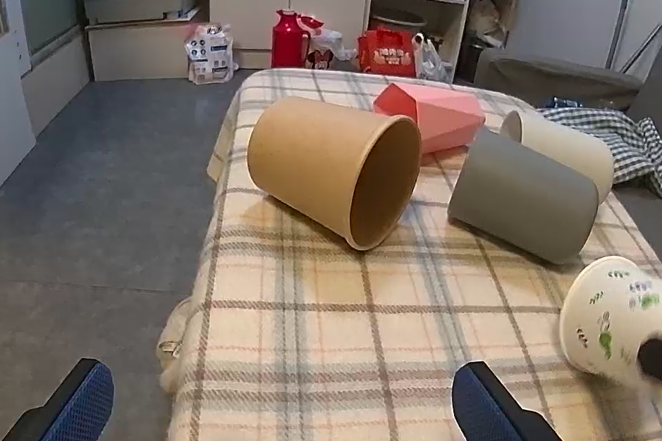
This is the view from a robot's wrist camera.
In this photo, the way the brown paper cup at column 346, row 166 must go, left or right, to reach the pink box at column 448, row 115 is right.
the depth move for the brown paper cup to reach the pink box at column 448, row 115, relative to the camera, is farther
